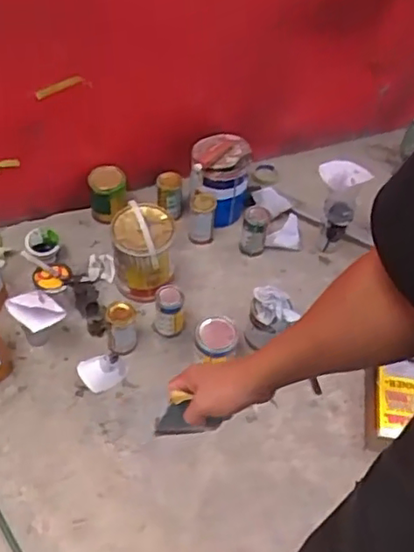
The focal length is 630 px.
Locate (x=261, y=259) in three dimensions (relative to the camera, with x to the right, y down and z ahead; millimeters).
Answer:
(152, -45, 1792)

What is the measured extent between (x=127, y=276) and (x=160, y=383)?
27.3 centimetres

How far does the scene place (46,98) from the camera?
155.7 cm

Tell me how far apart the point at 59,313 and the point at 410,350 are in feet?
3.455

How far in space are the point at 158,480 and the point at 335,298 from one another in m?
0.973

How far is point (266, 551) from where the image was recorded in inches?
50.24

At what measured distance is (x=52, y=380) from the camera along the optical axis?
1499mm

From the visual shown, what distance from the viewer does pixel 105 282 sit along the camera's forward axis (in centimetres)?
168.4

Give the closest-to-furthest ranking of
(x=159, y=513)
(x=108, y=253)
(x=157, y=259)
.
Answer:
1. (x=159, y=513)
2. (x=157, y=259)
3. (x=108, y=253)

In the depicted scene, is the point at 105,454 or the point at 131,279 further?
the point at 131,279

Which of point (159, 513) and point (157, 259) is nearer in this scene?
point (159, 513)

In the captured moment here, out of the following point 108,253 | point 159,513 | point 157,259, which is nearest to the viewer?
point 159,513

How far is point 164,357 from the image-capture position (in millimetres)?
1571

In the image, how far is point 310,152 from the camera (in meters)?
2.110

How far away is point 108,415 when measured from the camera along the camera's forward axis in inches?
57.27

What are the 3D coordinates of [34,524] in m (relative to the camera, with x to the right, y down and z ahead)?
(-0.363, 0.522, 1.280)

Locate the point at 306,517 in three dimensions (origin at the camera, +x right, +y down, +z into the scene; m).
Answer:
(0.214, 0.518, 1.340)

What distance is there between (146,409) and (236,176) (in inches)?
27.43

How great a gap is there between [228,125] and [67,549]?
1.299 meters

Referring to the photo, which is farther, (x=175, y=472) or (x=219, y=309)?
(x=219, y=309)

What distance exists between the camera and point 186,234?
6.211ft

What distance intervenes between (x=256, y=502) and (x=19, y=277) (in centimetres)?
78.9

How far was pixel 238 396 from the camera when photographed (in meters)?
0.646
